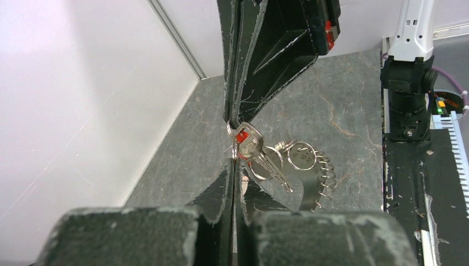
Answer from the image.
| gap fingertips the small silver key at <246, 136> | 2.4 centimeters. |
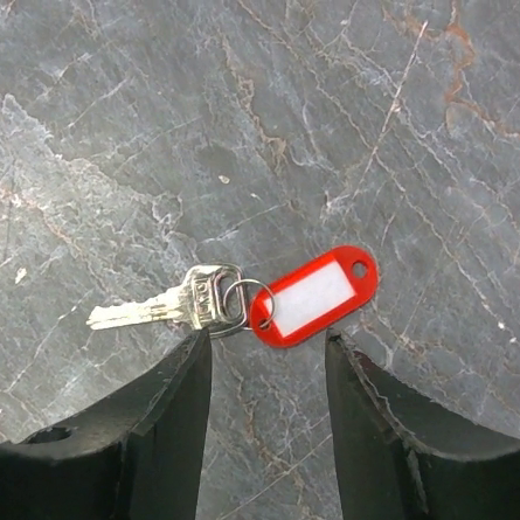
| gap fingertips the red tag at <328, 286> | 3.7 centimeters. |
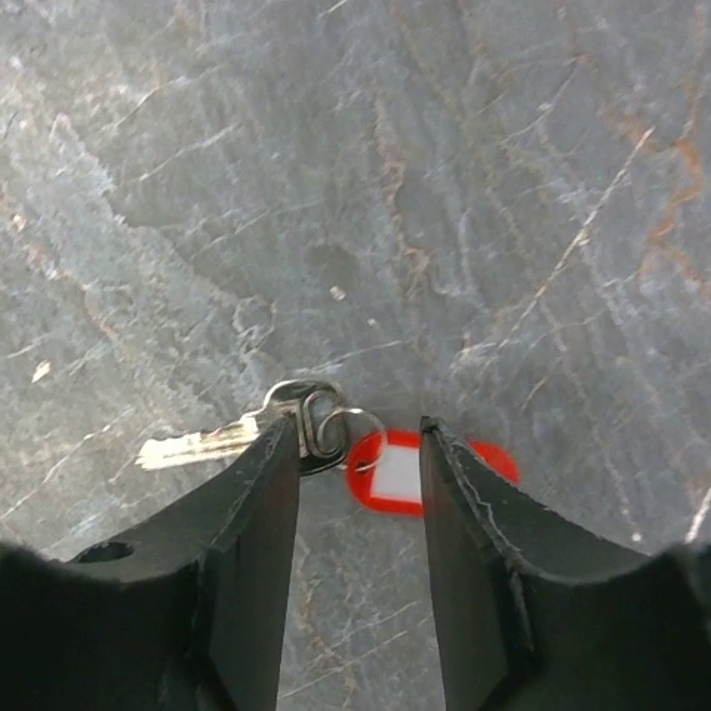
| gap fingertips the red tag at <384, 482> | 2.6 centimeters. |
